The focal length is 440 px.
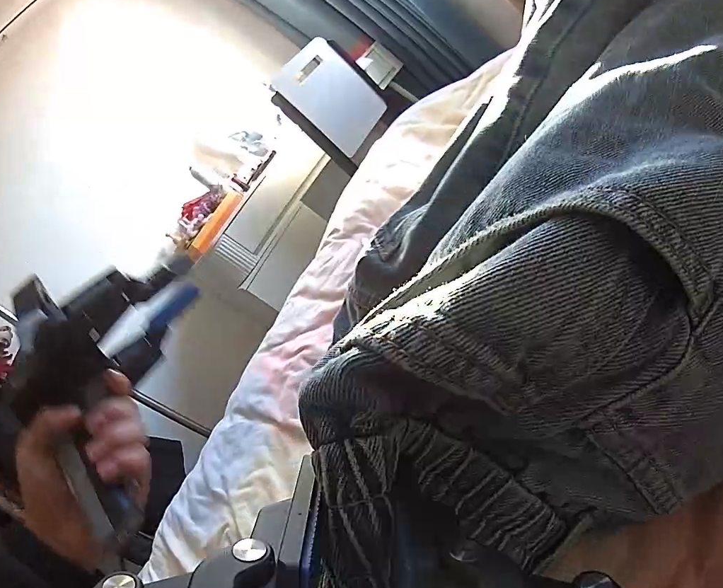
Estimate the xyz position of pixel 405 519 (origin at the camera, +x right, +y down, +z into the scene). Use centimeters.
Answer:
(0.9, 4.5, 7.8)

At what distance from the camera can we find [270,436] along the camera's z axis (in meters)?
0.430

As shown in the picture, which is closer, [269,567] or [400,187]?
[269,567]

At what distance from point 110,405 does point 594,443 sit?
0.904 ft

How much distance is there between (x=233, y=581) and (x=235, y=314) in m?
1.553

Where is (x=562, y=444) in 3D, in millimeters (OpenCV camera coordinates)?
(44, 31, 82)

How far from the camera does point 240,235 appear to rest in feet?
4.086

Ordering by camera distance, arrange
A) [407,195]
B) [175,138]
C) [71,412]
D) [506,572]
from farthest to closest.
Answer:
1. [175,138]
2. [407,195]
3. [71,412]
4. [506,572]

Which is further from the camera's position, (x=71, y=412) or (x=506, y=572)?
(x=71, y=412)

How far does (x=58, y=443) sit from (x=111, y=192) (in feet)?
4.546

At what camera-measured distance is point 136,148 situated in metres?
1.381

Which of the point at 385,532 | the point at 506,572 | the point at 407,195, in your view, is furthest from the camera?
the point at 407,195

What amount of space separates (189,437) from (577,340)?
5.288 feet

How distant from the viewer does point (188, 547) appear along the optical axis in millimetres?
427

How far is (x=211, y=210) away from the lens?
1.353 meters

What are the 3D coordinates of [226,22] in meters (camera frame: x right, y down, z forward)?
(-0.590, -1.265, 1.624)

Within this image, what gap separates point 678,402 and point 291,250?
1294mm

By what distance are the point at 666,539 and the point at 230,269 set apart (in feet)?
4.131

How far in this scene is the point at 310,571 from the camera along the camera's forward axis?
68 mm

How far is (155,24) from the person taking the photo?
1428 millimetres

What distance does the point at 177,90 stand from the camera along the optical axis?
4.871 feet

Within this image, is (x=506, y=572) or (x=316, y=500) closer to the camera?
(x=506, y=572)

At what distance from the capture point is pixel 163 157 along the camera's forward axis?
1.434 m
